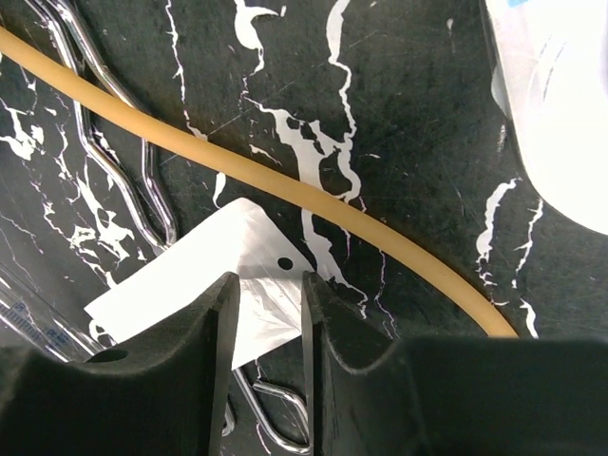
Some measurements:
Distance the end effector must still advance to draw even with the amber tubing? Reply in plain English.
Along where the gripper points, the separation between its tips and the amber tubing is 2.0 centimetres.
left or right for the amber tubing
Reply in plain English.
Aligning the TCP with the amber tubing requires a shift to the left.
